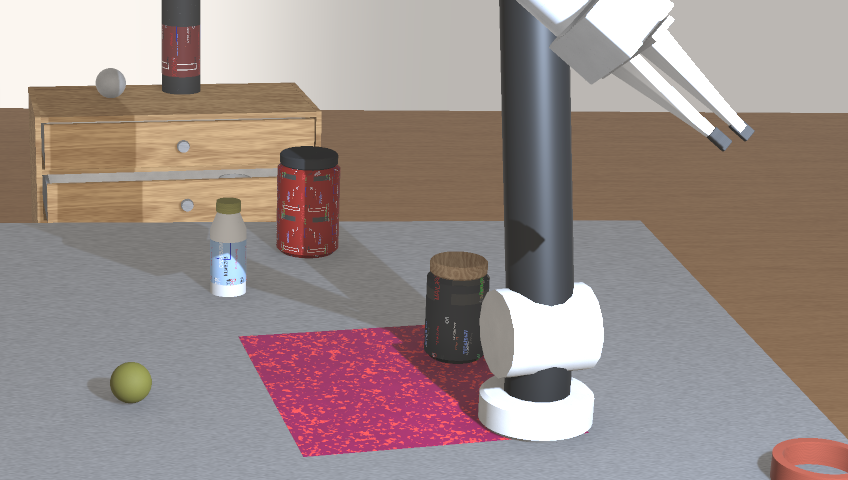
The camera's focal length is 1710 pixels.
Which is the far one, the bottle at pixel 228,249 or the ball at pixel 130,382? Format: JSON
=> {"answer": "bottle"}
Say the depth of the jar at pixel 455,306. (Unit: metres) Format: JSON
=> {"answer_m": 1.9}
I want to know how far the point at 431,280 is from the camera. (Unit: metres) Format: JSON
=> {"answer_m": 1.9}
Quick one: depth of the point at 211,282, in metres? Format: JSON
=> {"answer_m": 2.1}
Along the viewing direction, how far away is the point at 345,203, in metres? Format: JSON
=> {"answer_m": 5.2}
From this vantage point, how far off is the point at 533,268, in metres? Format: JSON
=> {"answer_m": 1.7}
